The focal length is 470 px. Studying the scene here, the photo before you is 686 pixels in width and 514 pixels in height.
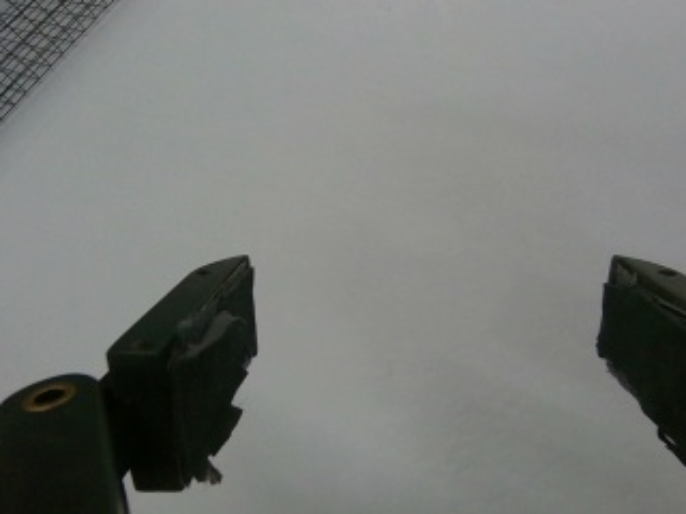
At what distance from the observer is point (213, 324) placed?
0.266ft

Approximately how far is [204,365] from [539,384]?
121 millimetres

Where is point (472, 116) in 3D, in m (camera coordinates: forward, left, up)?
(0.213, -0.061, 0.066)

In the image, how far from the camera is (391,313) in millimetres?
184

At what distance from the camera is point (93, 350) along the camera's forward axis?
0.756 feet

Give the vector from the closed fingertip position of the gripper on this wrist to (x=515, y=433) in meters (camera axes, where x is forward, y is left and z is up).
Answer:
(0.038, -0.038, -0.052)

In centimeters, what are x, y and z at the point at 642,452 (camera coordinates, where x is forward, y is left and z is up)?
(13.4, -9.2, -6.0)

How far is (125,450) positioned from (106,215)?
0.23 meters

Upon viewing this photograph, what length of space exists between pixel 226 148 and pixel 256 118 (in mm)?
24

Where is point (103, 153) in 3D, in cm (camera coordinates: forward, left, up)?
(29.7, 14.4, 6.3)

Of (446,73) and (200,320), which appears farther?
(446,73)

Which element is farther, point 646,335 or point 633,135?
point 633,135

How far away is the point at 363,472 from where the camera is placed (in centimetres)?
16.2

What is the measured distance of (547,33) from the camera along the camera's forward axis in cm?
22.1

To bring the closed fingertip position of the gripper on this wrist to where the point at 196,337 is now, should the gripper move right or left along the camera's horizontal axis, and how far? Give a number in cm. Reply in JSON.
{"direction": "left", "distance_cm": 4.2}

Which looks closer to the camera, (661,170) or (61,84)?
(661,170)

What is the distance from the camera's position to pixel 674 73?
18.7 centimetres

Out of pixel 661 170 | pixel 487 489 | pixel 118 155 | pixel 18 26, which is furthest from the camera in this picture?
pixel 18 26

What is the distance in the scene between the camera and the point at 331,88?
25.5 cm

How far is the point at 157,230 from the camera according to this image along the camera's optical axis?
25.1 centimetres

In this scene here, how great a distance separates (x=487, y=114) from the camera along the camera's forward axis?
0.21 m

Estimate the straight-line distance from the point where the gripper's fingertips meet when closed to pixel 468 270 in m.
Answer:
0.08

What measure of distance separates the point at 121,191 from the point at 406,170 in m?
0.17

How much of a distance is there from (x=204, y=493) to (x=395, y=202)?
139mm

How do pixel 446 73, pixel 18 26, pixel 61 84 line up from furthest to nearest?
1. pixel 18 26
2. pixel 61 84
3. pixel 446 73

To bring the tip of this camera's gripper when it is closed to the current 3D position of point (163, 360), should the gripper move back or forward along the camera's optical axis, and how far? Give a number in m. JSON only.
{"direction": "back", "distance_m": 0.044}

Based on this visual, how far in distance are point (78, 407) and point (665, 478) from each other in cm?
15.3
